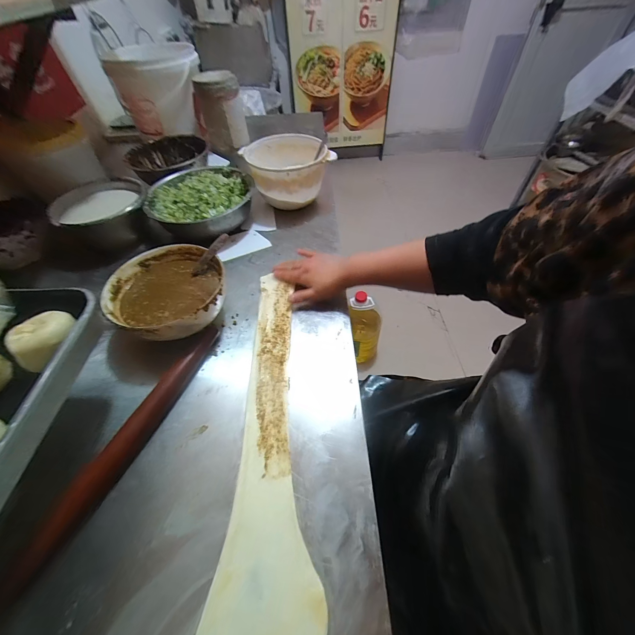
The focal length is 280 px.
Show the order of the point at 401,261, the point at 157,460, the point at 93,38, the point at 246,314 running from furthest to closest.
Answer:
the point at 93,38, the point at 246,314, the point at 401,261, the point at 157,460

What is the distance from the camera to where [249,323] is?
0.484 meters

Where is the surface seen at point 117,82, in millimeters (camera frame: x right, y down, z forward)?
(-592, -698, 822)

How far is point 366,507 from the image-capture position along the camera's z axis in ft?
1.039

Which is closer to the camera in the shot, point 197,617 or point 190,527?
point 197,617

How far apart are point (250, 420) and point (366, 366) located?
41.94 inches

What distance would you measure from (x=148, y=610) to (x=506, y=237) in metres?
0.500

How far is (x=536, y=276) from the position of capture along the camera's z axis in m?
0.203

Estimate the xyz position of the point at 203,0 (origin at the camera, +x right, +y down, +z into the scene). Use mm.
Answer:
(-641, -1792, 1565)

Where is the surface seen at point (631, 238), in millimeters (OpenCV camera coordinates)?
(181, -46, 160)

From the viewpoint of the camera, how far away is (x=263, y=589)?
0.894ft

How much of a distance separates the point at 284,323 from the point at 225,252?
24.6cm

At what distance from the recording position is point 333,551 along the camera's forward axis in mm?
293

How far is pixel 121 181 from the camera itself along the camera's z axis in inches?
26.21

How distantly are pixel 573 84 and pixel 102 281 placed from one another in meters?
2.331

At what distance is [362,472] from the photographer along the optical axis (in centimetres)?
33.8

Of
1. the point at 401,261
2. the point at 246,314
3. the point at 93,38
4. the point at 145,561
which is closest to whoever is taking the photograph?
the point at 145,561

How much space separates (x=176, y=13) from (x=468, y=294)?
2415mm

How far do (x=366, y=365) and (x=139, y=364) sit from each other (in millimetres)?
1112

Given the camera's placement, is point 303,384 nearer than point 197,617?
No

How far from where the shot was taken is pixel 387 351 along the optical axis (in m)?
1.362

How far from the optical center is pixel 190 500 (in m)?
0.327
